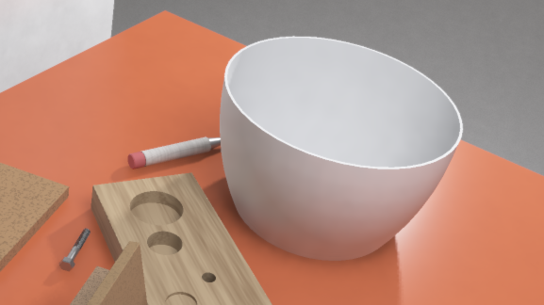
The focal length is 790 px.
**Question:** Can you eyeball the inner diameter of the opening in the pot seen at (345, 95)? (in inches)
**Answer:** ~10.0 inches

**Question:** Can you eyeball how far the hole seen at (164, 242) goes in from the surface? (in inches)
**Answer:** ~0.7 inches

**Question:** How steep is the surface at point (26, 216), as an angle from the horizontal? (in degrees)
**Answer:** ~0 deg

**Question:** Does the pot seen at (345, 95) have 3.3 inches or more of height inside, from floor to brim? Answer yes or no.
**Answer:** Yes

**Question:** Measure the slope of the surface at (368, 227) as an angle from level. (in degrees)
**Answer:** ~77 deg

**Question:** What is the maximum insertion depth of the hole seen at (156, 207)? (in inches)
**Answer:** ~0.6 inches

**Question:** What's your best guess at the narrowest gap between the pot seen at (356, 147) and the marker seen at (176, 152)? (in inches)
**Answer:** ~1.4 inches

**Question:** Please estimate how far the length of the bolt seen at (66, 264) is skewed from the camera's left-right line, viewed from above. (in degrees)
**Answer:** ~80 deg

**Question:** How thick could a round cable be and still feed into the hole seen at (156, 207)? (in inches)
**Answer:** ~2.1 inches

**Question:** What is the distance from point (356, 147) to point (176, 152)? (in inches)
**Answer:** ~8.9 inches

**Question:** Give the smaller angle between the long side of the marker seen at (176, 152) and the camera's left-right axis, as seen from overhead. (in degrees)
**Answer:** ~35 deg

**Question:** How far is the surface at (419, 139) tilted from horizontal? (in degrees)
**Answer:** ~79 deg

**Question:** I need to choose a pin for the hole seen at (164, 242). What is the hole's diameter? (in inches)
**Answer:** ~1.4 inches

